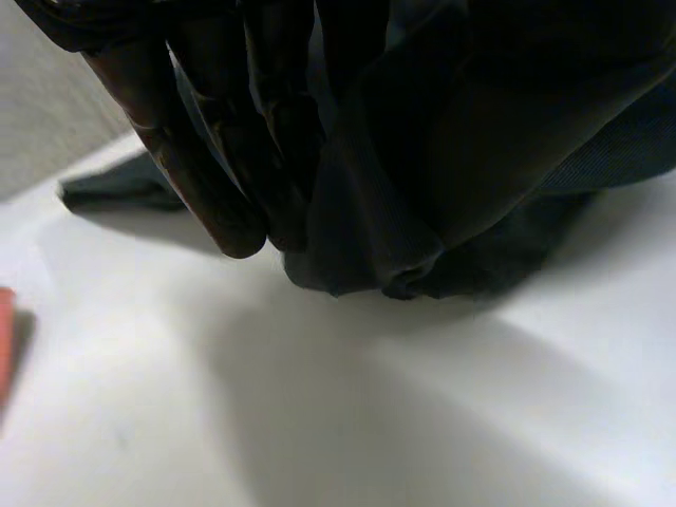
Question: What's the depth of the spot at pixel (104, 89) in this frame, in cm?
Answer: 54.2 cm

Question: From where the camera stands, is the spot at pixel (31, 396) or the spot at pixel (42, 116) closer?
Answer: the spot at pixel (31, 396)

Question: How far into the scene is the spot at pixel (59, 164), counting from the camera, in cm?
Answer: 53.5 cm

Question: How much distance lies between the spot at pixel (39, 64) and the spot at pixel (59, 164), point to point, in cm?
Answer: 11.7 cm

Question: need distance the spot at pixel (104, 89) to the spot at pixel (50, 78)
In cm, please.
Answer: 5.9 cm

